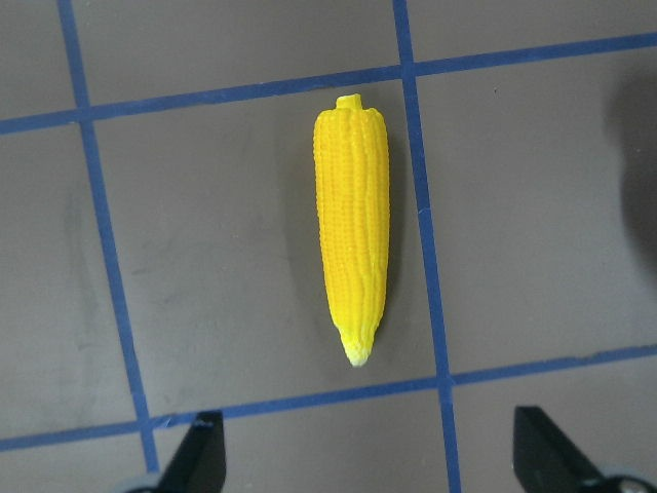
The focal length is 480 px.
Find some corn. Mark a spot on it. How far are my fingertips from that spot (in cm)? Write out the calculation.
Where the fingertips would meet: pixel (366, 419), depth ≈ 16.0 cm
Corn: pixel (350, 143), depth ≈ 30.6 cm
Forward = object depth - fingertip depth = 30.6 - 16.0 = 14.6 cm
Right of the fingertips ≈ 0.1 cm
Down from the fingertips ≈ -12.5 cm
Straight-line distance = sqrt(forward^2 + right^2 + down^2) = sqrt(14.6^2 + 0.1^2 + (-12.5)^2) = 19.2 cm
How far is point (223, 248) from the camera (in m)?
0.36
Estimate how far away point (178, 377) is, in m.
0.37
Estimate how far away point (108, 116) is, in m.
0.34
